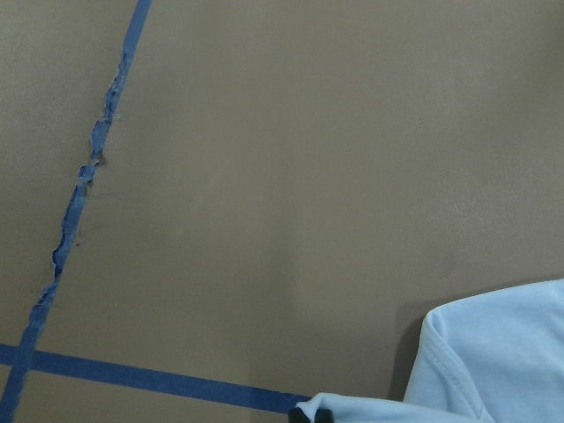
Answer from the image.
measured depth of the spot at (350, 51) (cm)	28.5
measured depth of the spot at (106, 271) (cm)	23.4
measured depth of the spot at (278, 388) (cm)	21.6
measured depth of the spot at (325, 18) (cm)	29.4
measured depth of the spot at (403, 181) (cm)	25.5
